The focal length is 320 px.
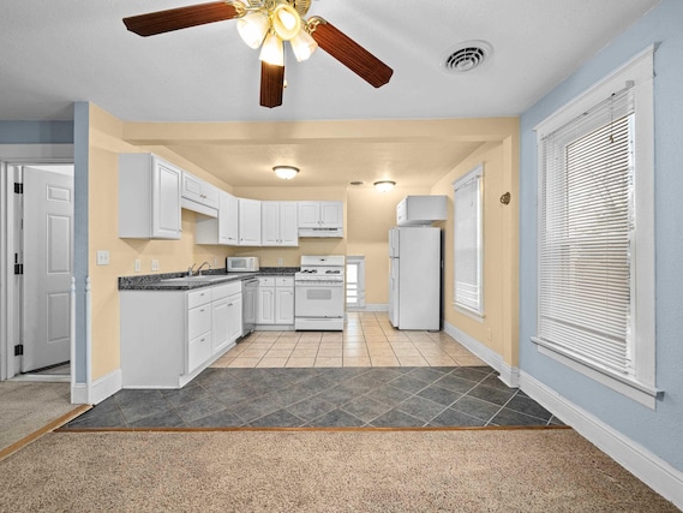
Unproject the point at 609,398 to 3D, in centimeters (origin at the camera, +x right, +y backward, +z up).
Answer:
(161, -190, -85)

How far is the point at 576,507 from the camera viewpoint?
4.92 feet

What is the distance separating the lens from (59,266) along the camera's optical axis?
3471 mm

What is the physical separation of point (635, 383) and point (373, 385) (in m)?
1.84

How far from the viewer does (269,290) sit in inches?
199

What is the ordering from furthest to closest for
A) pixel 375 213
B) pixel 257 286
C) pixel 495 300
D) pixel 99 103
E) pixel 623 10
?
pixel 375 213
pixel 257 286
pixel 495 300
pixel 99 103
pixel 623 10

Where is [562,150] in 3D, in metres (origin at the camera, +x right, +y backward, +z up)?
(1.63, -2.34, 0.78)

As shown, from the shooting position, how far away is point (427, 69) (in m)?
2.15

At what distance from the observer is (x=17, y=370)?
10.4 feet

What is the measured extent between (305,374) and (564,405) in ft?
7.11

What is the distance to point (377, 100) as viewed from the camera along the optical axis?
8.47 ft

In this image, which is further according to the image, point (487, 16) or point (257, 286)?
point (257, 286)

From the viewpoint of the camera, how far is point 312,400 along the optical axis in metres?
2.62

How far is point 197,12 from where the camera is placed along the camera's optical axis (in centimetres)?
130

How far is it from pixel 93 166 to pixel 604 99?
372 cm

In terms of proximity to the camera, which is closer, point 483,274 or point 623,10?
point 623,10

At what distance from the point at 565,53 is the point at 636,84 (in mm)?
494

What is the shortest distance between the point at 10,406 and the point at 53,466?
1.22m

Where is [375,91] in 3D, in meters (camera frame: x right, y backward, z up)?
(0.26, -2.45, 1.27)

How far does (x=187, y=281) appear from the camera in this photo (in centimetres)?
339

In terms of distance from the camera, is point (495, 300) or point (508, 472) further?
point (495, 300)

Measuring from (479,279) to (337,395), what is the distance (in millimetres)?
2149

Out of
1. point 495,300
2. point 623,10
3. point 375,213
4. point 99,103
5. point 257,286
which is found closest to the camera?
point 623,10
